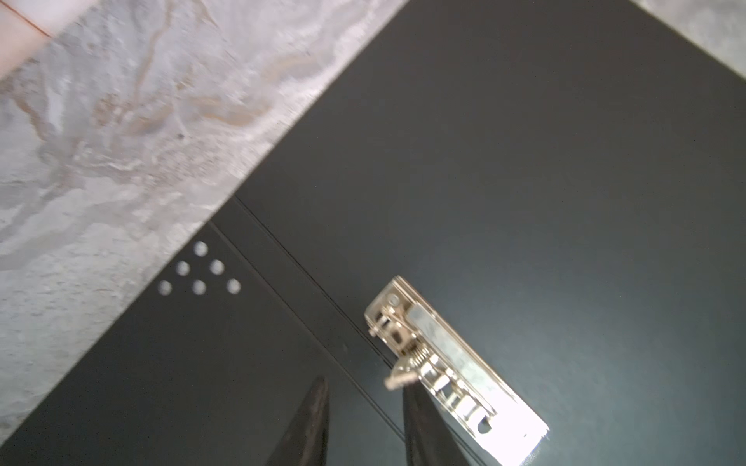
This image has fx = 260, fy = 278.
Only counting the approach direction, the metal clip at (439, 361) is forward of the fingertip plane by 0.030 m.
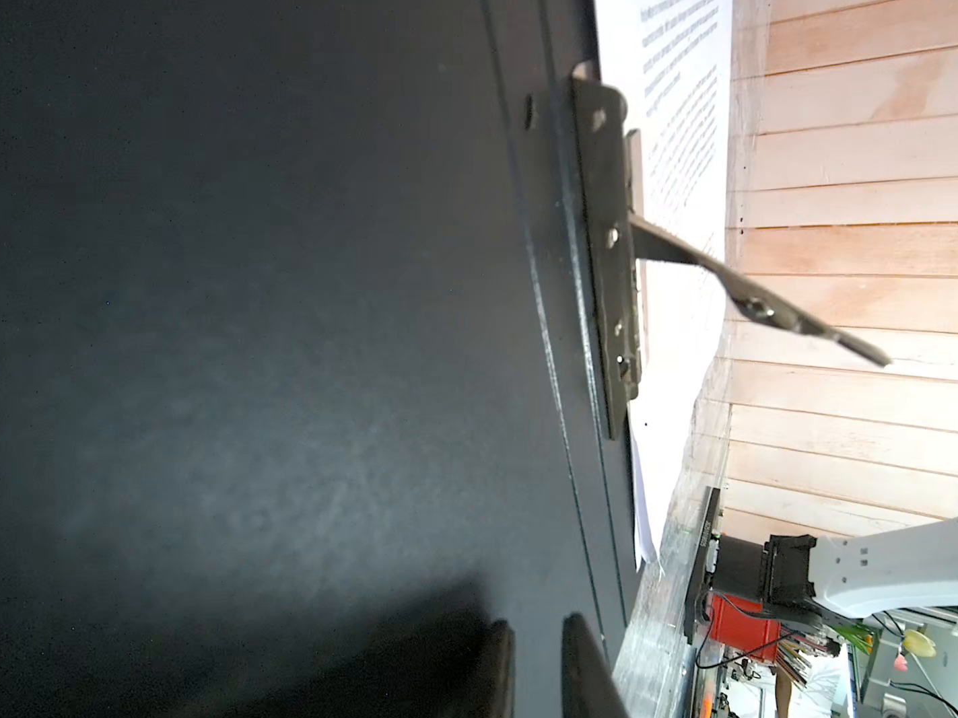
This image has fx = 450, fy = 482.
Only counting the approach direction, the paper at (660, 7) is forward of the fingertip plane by 0.102 m.
